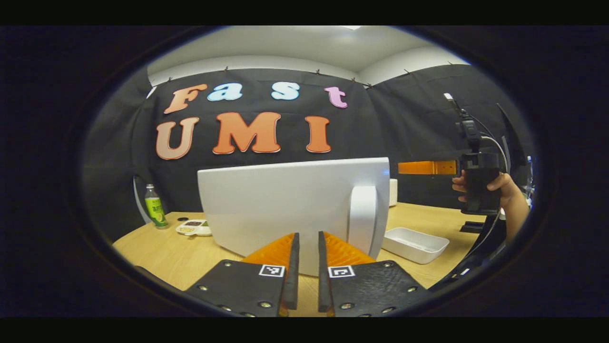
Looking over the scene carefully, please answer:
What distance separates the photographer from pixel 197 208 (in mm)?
649

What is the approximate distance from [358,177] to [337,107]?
2.898 ft

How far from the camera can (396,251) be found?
23.8cm

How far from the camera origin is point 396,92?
1.019m

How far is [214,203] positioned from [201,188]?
0.054m

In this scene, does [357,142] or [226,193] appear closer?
[226,193]

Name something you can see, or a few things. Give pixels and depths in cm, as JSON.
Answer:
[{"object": "microwave door", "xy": [285, 200], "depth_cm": 17.5}]

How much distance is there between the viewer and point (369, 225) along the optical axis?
0.127m

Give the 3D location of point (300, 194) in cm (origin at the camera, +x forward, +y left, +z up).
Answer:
(16.6, 0.4, -2.4)

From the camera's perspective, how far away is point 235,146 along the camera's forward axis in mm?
691

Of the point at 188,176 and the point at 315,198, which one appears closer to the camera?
the point at 315,198

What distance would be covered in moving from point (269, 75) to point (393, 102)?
1049 mm

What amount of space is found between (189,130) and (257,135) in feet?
1.345

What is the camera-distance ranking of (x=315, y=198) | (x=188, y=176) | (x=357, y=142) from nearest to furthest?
(x=315, y=198) → (x=188, y=176) → (x=357, y=142)

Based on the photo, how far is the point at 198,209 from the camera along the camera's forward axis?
25.67 inches

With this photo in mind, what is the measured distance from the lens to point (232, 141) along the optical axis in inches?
27.18

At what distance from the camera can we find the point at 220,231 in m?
0.269

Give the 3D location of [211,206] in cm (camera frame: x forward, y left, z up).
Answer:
(26.0, 19.0, -7.2)
